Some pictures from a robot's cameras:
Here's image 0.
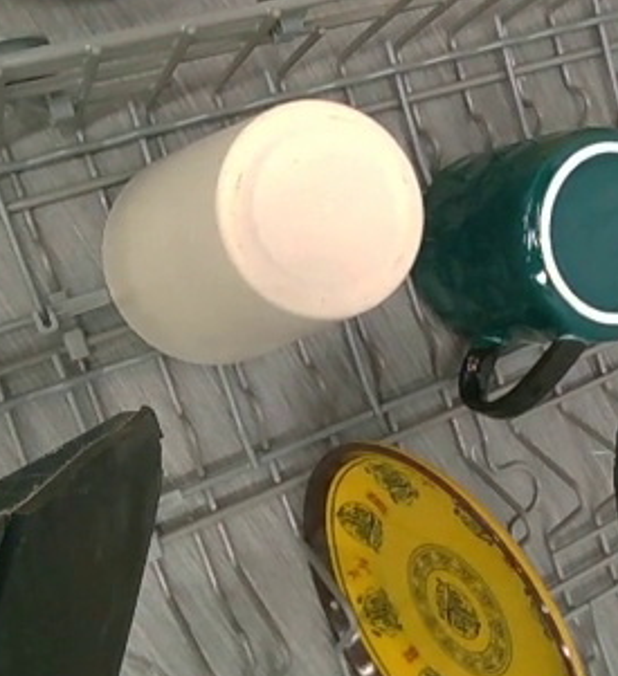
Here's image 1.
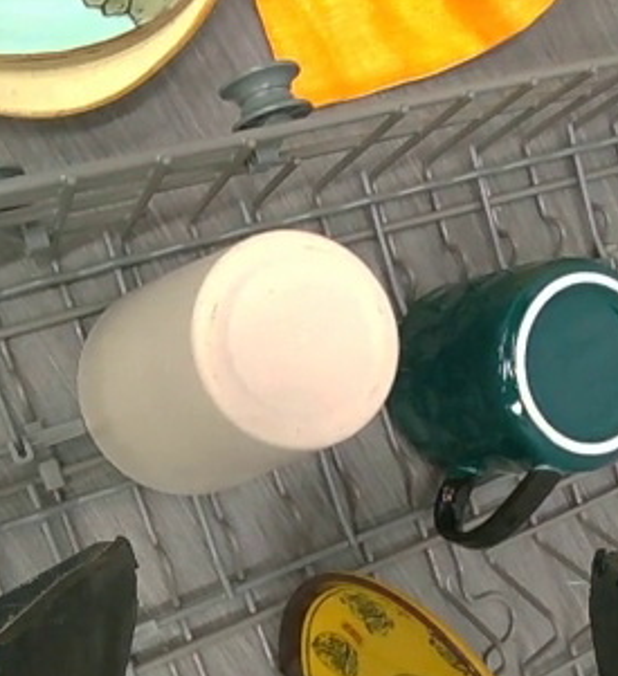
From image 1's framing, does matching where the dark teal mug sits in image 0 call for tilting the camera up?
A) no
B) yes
A) no
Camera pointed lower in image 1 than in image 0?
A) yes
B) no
B) no
